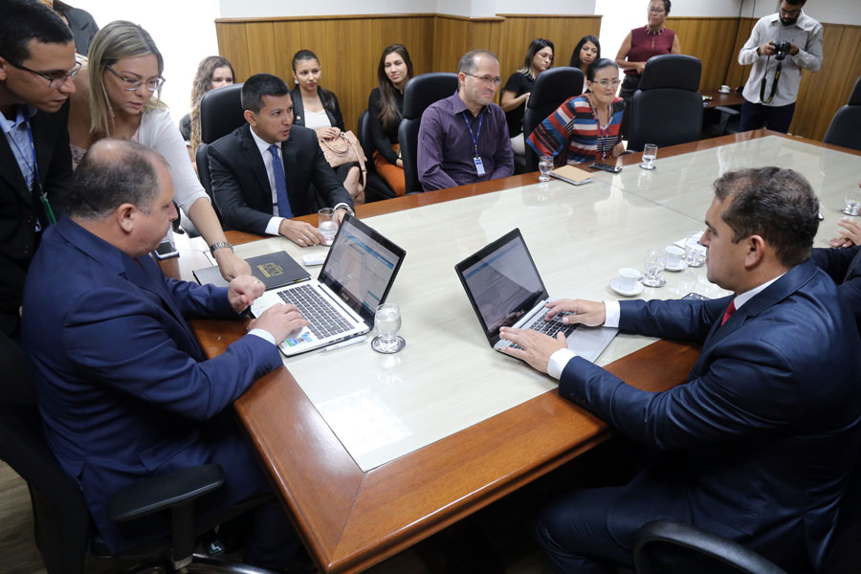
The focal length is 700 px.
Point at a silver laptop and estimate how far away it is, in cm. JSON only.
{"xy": [519, 298], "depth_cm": 173.7}
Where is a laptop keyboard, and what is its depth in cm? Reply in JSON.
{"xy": [316, 311], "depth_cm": 173.9}
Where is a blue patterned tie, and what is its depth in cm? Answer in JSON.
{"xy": [280, 184], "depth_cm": 252.2}
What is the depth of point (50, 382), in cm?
139.2
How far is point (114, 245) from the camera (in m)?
1.456
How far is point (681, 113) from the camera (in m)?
3.497
